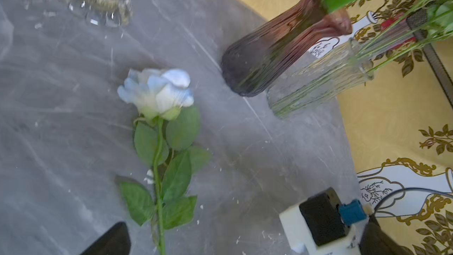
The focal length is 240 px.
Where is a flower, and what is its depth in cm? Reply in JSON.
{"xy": [156, 89], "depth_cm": 27.8}
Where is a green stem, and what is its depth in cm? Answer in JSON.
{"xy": [160, 121], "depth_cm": 30.1}
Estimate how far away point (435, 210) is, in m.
0.589
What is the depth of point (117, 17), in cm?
32.7
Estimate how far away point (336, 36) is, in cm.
34.1
